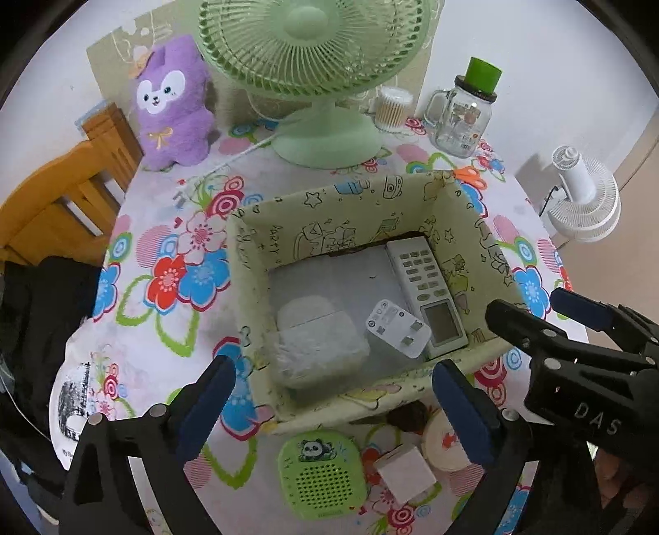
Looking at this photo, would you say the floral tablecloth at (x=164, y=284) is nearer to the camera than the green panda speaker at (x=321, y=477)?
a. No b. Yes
a. No
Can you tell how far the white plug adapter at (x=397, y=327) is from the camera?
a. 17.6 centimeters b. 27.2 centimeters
a. 17.6 centimeters
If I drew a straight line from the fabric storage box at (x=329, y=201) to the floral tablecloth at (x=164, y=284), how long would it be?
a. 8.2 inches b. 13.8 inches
a. 8.2 inches
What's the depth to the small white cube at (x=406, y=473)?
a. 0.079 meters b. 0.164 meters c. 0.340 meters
b. 0.164 meters
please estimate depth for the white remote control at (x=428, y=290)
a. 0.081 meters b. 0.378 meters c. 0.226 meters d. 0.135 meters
c. 0.226 meters
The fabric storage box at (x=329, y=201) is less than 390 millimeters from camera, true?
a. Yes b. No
a. Yes
